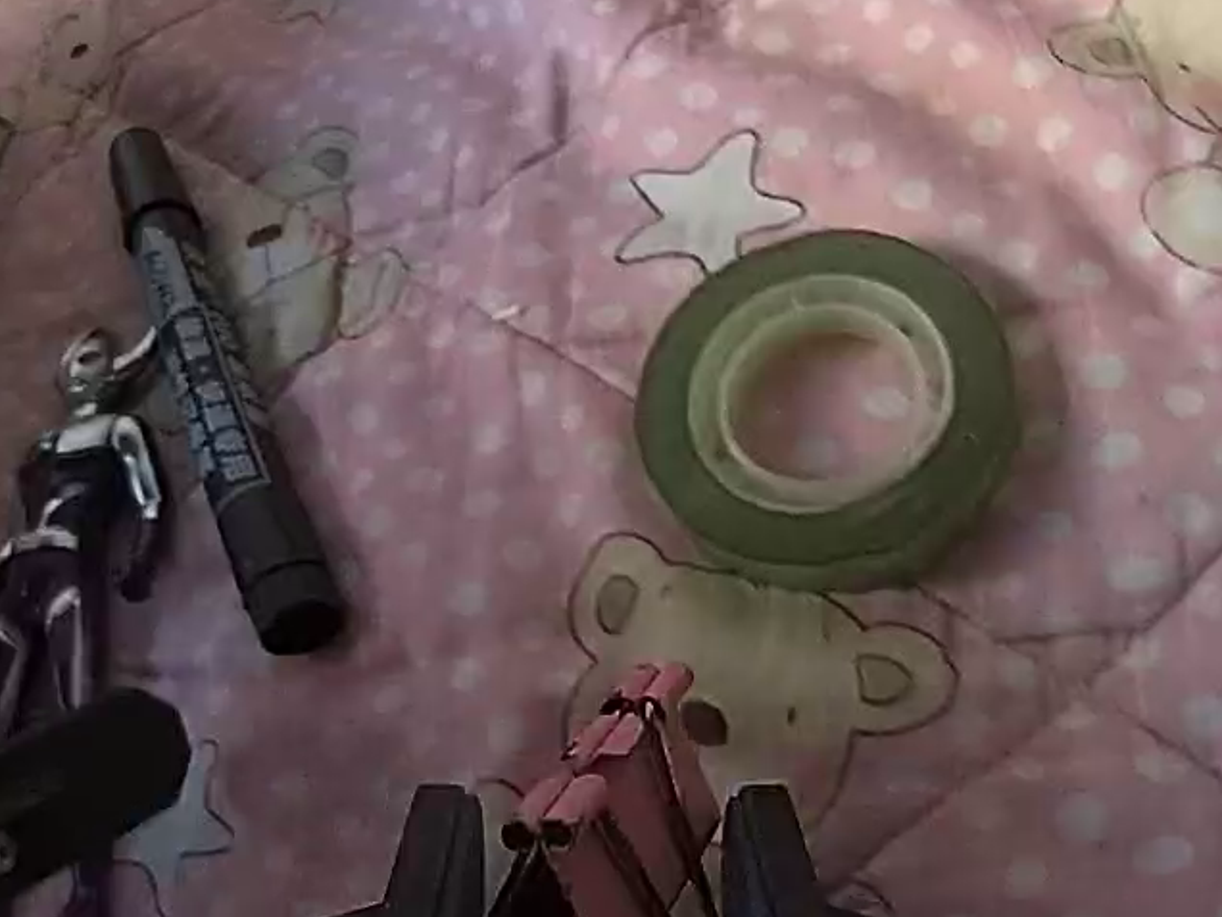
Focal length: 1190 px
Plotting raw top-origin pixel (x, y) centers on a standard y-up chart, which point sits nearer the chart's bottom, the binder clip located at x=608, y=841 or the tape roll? The tape roll.
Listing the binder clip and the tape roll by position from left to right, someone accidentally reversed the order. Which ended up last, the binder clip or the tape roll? The binder clip.
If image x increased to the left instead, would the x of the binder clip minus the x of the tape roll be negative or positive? Positive.
